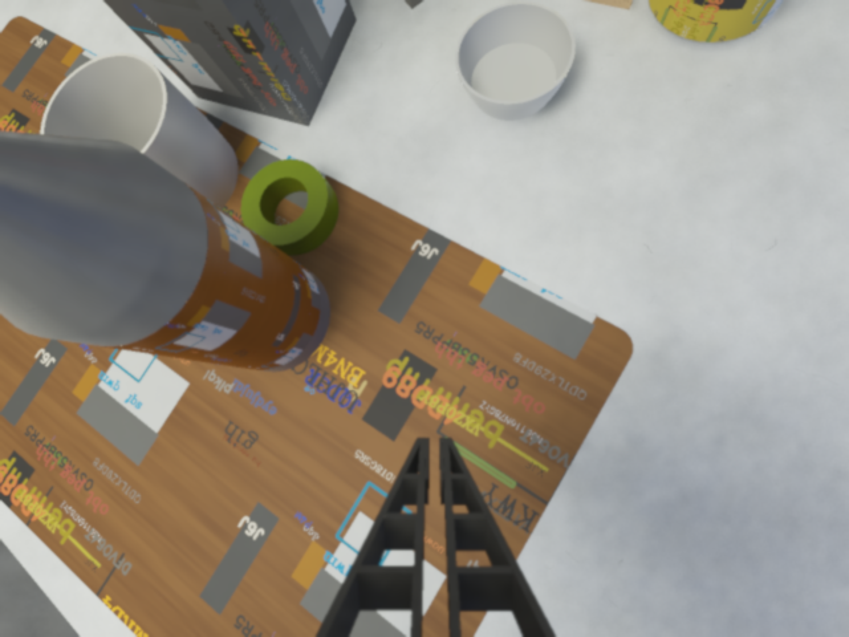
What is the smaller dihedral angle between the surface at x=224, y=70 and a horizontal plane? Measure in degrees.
90 deg.

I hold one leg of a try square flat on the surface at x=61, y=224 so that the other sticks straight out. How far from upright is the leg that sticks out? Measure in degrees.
61 deg.

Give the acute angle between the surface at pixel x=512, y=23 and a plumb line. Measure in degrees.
17 deg.

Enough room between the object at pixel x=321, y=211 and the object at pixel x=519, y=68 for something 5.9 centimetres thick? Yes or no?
Yes.

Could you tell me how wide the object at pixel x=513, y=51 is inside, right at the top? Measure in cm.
6.5 centimetres.

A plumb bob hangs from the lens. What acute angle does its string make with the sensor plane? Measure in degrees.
75 deg.

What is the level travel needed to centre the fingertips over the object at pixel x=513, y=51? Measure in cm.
21.9 centimetres.

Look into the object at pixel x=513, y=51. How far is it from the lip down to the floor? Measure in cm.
2.2 centimetres.

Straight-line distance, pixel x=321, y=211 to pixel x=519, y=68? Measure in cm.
15.4 centimetres.

